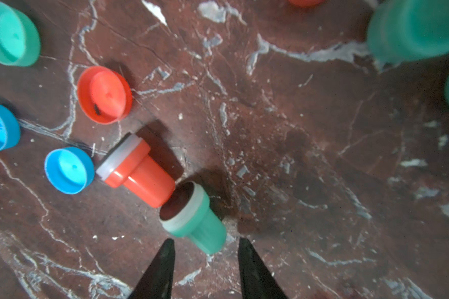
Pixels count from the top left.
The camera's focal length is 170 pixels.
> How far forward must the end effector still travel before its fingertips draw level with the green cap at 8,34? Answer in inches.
1.7 inches
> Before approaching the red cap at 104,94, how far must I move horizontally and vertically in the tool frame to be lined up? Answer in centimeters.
left 5.5 centimeters, up 7.1 centimeters
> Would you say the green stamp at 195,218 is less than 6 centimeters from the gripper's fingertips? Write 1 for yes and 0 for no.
1
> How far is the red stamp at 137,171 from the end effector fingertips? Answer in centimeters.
5.4 centimeters
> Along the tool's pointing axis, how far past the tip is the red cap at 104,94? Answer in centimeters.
3.1 centimeters
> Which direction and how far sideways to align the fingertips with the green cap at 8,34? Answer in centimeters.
left 10.6 centimeters
